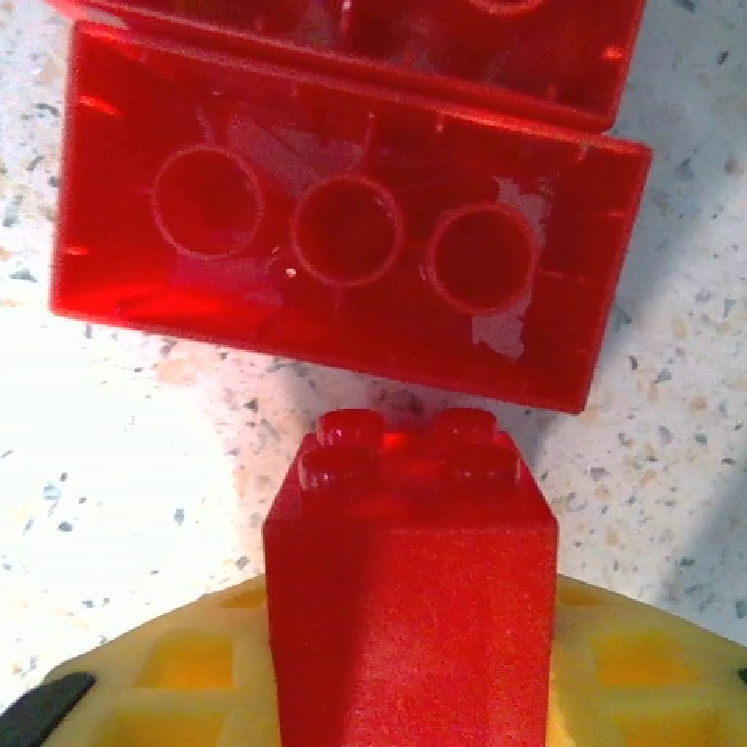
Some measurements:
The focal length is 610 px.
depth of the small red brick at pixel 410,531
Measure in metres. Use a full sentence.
The camera sees the small red brick at pixel 410,531 at a depth of 0.064 metres.
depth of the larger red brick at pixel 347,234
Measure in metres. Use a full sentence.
The camera sees the larger red brick at pixel 347,234 at a depth of 0.071 metres.
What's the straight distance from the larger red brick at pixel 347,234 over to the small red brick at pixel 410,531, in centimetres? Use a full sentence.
The small red brick at pixel 410,531 lies at a distance from the larger red brick at pixel 347,234 of about 3.5 centimetres.
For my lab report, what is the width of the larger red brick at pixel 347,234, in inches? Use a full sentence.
A grasp on the larger red brick at pixel 347,234 requires a jaw opening of about 1.2 inches.
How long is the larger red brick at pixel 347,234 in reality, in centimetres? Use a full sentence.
The actual length of the larger red brick at pixel 347,234 is close to 6.3 centimetres.
